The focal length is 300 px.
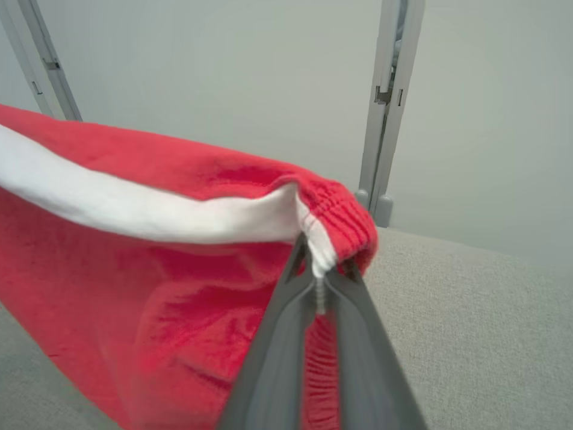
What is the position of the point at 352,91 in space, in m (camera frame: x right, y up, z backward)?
(0.152, 0.282, -0.669)

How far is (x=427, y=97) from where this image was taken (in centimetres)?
61.0

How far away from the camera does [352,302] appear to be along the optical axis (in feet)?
0.234

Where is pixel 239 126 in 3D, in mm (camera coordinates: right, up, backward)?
(-127, 245, -836)

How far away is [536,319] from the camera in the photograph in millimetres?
313

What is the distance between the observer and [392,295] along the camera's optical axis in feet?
1.122

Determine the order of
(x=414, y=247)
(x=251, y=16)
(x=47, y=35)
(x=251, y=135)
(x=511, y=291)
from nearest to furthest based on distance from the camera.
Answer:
(x=511, y=291) < (x=414, y=247) < (x=251, y=16) < (x=251, y=135) < (x=47, y=35)

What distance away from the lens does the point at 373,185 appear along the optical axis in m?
0.779

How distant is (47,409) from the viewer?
0.849 feet

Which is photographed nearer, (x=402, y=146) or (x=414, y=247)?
(x=414, y=247)

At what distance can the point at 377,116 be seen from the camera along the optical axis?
0.677m

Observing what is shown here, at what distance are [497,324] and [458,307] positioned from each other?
0.043 metres

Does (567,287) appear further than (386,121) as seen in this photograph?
No

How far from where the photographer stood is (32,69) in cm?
86.7

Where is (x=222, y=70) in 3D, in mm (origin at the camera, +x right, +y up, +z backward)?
(-161, 368, -763)

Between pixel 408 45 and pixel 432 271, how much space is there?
0.466 metres

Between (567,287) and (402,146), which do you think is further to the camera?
(402,146)

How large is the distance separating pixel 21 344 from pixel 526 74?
2.793 feet

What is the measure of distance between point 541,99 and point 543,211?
0.855 ft

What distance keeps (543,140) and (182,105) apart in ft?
2.942

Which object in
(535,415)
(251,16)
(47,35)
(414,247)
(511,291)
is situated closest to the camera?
(535,415)

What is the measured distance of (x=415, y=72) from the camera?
23.42 inches

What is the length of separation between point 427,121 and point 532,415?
56.5cm
